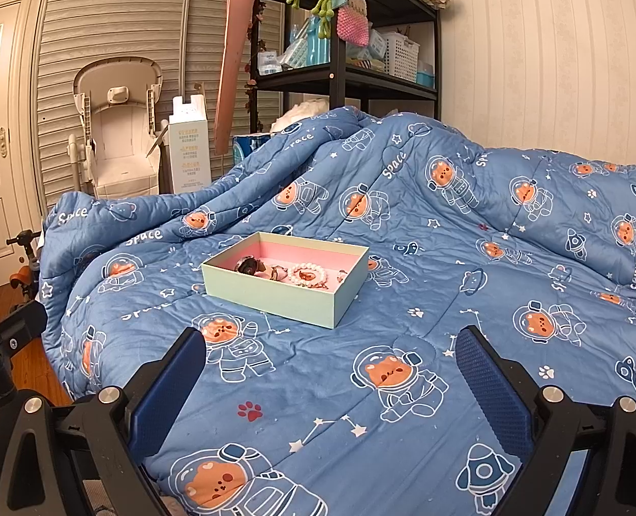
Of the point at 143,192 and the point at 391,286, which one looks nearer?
the point at 391,286

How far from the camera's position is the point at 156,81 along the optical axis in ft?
4.101

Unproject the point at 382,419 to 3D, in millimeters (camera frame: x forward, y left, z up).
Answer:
(239, -53, -140)

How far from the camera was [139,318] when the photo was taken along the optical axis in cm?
34.8

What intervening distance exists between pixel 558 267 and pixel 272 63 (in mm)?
1166

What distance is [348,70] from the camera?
0.869 metres

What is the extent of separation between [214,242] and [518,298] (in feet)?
1.763

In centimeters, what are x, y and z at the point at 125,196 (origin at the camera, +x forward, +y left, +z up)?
(121.8, 88.6, 26.8)

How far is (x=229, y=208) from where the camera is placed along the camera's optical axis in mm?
619

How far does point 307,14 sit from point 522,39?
1.499 m

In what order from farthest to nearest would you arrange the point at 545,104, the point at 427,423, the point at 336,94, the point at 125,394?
the point at 545,104, the point at 336,94, the point at 427,423, the point at 125,394

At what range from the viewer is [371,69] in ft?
3.078

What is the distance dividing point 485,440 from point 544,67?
4.829 feet

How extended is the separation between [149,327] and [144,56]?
1608 mm

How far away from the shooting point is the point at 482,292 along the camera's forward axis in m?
0.407

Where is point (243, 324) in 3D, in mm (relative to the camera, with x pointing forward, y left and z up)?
(359, 88, -79)

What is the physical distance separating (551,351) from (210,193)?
68.2cm

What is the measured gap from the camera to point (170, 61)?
1.329 m

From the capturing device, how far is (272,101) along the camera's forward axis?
1.958 m

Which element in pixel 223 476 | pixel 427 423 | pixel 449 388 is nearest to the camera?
pixel 223 476

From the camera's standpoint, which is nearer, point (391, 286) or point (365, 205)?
point (391, 286)

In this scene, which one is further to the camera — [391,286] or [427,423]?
[391,286]

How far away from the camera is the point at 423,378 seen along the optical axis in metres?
0.286
